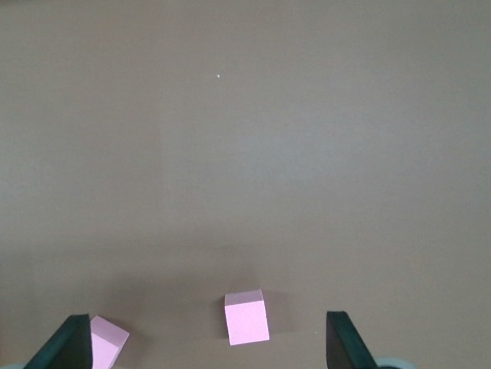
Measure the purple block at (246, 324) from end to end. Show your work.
Actual size ~ 7.3 cm
Opposite edges: (242, 293), (249, 342)
Size in the image = sqrt((249 - 242)**2 + (342 - 293)**2) = 49 px
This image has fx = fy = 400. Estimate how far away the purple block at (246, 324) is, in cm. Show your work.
Distance from the camera = focal length * actual size / size in the image = 400 * 7.3 / 49 = 59.6 cm
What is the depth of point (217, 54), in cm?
66.8
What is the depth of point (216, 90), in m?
0.667
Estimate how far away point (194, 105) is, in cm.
66.6
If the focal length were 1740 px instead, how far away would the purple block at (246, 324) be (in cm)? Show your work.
Distance from the camera = focal length * actual size / size in the image = 1740 * 7.3 / 49 = 259.2 cm
